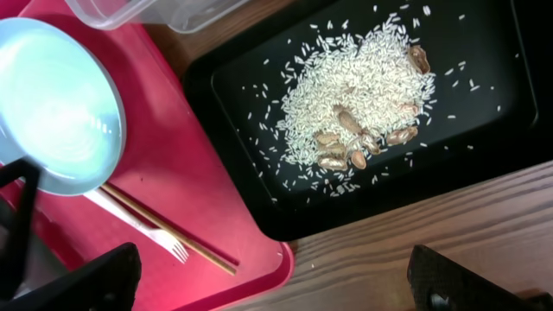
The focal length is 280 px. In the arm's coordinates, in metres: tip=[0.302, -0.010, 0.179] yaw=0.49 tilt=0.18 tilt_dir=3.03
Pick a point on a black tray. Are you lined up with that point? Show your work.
Black tray: at (479, 40)
Going straight down, the gripper lands at: (304, 129)
Error right in the image ≈ 0.137 m
Error up in the image ≈ 0.080 m
Image right, in the arm's axes = (cos(yaw), sin(yaw)) = (cos(0.49), sin(0.49)) = (0.882, 0.471)
Image up, in the arm's axes = (-sin(yaw), cos(yaw)) = (-0.471, 0.882)
Move = error right × image right + error up × image up = 0.137 × (0.882, 0.471) + 0.080 × (-0.471, 0.882) = (0.083, 0.135) m
Goal = tip + move = (0.302, -0.010) + (0.083, 0.135) = (0.385, 0.125) m
Length of the move = √(0.083² + 0.135²) = 0.158 m
Lined up (within 0.02 m)? 0.158 ≥ 0.02, so no
